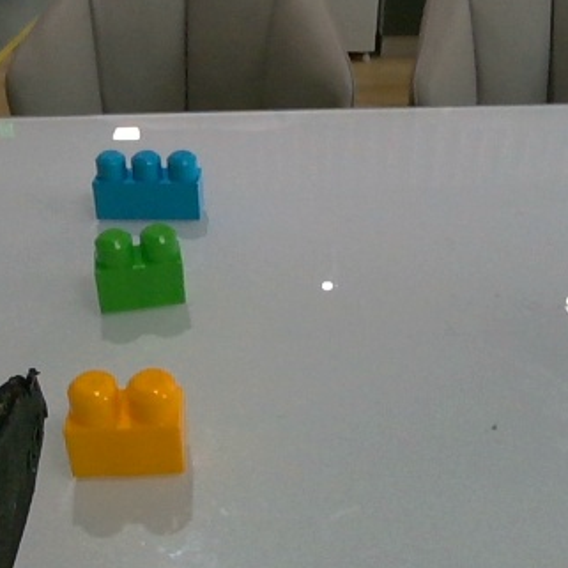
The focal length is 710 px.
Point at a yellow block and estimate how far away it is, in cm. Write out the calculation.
Position in the image: (124, 423)
Edge pixels: (65, 425), (184, 421)
Size in pixels = √((184 - 65)² + (425 - 421)²) = 119 px
Actual size ≈ 6.4 cm
Depth = focal length × actual size / size in pixels = 710 × 6.4 / 119 = 38.2 cm
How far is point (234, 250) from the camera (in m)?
0.605
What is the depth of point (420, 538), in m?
0.364
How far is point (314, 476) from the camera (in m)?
0.399
